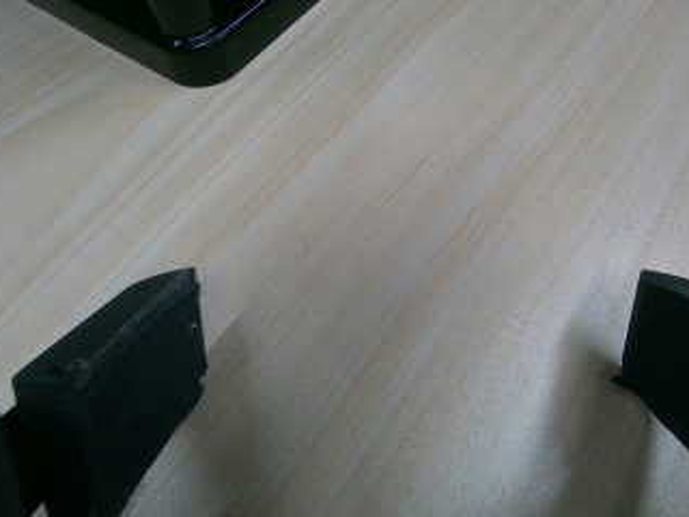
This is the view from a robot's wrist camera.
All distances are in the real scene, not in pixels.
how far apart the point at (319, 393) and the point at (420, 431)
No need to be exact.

0.02 meters

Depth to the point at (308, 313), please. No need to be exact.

0.11 meters

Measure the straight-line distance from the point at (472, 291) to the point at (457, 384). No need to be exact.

0.02 meters

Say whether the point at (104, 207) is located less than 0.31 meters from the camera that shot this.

Yes

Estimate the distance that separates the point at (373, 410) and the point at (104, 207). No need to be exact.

0.09 meters

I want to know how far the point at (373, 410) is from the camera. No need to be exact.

0.10 meters

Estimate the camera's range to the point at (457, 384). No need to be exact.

0.10 meters

